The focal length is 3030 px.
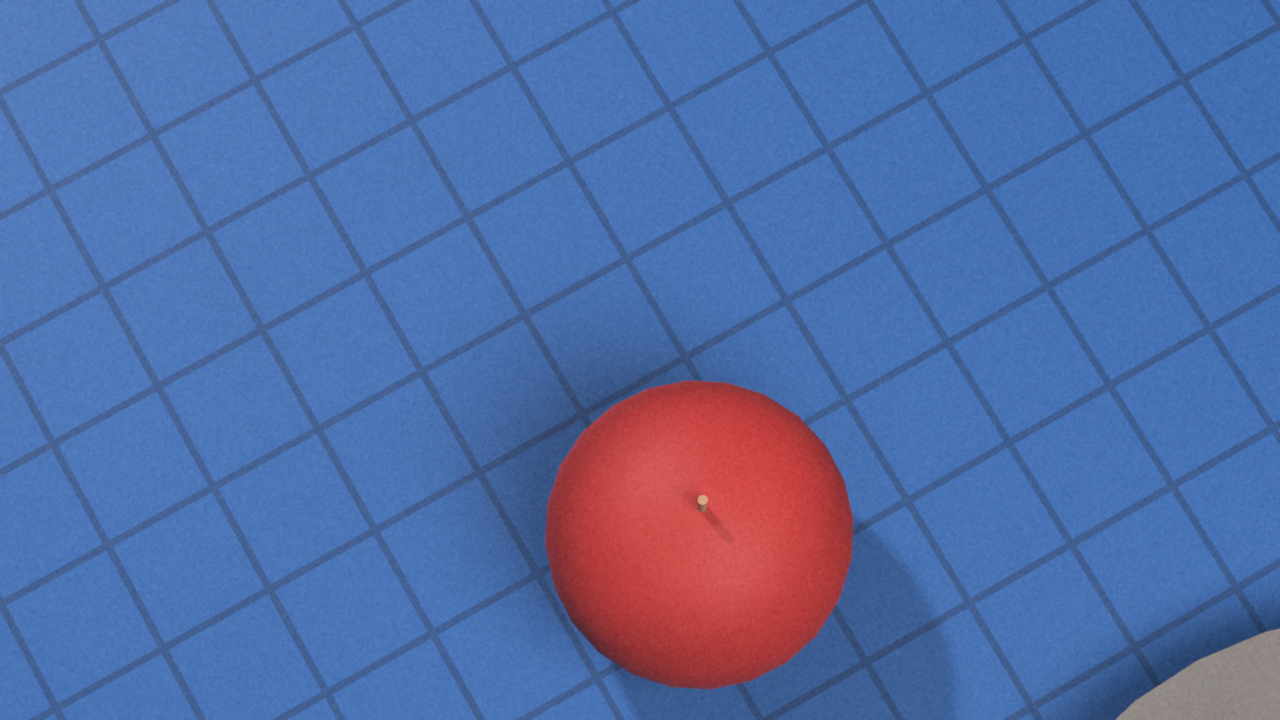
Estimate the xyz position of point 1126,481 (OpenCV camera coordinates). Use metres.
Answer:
(0.136, 0.034, 0.851)

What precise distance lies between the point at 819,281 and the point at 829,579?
11.0 cm

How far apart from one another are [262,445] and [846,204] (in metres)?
0.180

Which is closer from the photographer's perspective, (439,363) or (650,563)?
(650,563)

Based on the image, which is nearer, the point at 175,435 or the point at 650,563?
the point at 650,563

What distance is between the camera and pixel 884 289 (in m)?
0.864

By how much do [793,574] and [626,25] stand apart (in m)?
0.190

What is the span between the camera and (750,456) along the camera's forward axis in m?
0.778

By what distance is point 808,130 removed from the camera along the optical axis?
87.5 centimetres

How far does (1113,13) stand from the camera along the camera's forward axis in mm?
883

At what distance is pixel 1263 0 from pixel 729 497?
0.785ft

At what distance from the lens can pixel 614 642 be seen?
0.787m

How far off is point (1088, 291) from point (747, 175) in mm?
103

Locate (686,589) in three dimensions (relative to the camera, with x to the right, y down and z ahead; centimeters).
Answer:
(1.2, 5.8, 77.1)

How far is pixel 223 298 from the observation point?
33.97 inches

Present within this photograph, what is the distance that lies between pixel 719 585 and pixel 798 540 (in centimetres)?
2.4

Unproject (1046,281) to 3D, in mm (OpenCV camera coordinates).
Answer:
(116, -22, 864)

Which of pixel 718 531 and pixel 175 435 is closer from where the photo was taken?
pixel 718 531

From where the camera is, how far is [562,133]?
0.874 m

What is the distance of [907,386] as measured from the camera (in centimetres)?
85.7

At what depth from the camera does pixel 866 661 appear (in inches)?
33.02
